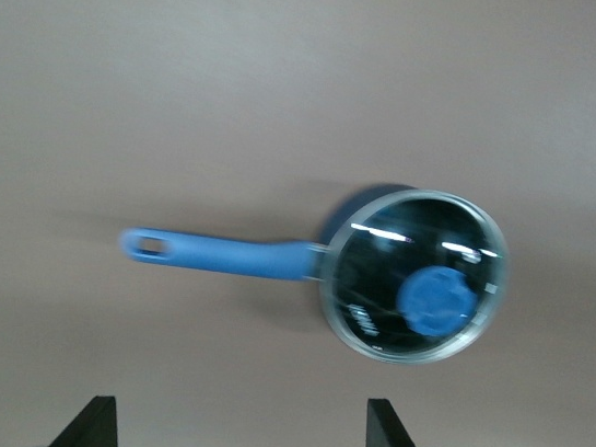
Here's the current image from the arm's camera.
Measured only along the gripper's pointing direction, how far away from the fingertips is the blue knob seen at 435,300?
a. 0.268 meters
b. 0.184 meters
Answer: b
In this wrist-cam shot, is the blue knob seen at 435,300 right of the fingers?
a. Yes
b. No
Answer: a
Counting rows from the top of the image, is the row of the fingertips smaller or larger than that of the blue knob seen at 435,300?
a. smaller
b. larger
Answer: b
